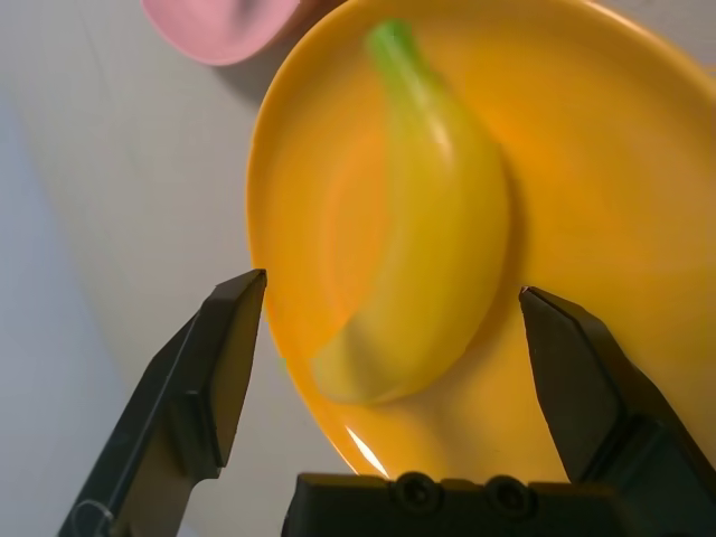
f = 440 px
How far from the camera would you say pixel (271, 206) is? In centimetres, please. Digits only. 18.4
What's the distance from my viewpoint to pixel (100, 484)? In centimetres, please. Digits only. 6.3
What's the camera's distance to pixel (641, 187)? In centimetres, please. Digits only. 9.5
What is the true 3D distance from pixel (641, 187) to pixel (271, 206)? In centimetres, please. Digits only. 13.2
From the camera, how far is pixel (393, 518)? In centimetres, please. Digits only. 5.5
